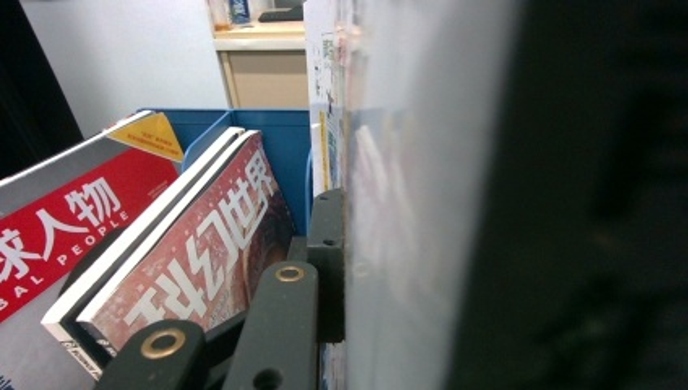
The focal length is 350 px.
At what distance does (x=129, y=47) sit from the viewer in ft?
4.615

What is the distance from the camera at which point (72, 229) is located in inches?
9.08

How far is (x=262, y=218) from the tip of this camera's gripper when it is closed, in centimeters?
17.4

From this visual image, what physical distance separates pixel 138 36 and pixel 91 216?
56.79 inches

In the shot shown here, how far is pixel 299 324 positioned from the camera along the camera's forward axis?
6.7cm

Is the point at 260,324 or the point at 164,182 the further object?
the point at 164,182

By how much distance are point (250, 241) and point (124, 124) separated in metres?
0.134

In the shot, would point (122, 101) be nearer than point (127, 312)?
No

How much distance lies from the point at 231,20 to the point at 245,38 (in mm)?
152

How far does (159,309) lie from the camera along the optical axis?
169mm

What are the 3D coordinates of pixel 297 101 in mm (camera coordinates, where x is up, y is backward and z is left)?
(387, -1463, 187)

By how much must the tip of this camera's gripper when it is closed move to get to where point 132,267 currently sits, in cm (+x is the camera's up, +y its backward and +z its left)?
(-2.6, -4.6, 10.4)

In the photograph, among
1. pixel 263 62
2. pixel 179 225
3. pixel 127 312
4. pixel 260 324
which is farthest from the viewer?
pixel 263 62

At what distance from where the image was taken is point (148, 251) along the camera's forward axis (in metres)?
0.168

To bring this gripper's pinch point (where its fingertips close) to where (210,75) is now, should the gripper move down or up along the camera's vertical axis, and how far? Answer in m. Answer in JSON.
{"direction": "up", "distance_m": 0.493}

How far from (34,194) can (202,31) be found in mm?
1332

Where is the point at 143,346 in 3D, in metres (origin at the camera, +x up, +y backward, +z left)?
(-0.027, -0.062, 0.036)

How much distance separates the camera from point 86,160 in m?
0.240

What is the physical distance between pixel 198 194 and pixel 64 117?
1537 millimetres

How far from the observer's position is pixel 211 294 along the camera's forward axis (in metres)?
0.206

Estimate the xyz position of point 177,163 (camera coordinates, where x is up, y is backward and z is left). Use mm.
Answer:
(27, -305, 143)

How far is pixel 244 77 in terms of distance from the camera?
1438mm

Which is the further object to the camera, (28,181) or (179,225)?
(28,181)

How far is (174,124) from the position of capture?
0.296 m

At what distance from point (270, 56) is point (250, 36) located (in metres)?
0.097

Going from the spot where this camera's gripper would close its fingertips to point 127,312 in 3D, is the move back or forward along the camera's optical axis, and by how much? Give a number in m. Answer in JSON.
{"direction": "forward", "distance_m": 0.040}

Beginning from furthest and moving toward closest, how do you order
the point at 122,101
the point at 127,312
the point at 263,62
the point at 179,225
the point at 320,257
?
the point at 122,101
the point at 263,62
the point at 179,225
the point at 127,312
the point at 320,257
